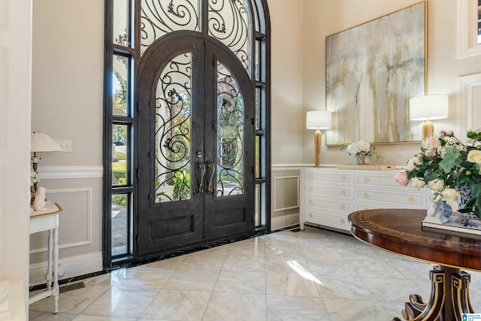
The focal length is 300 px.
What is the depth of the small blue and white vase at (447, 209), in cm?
159.1
